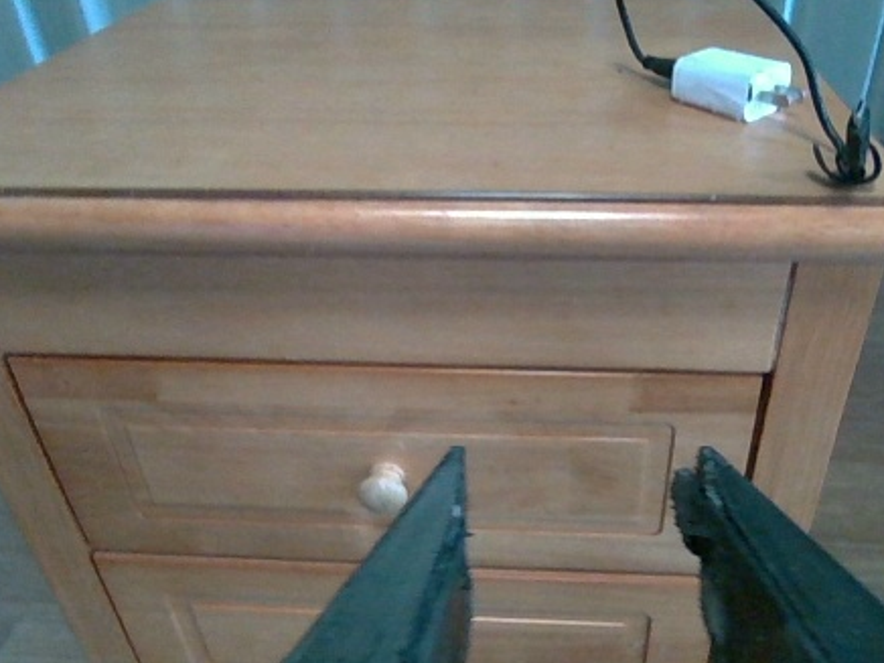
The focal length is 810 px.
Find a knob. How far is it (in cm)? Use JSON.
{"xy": [384, 491], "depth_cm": 40.7}
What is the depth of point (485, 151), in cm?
36.4
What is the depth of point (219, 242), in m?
0.336
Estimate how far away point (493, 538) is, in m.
0.446
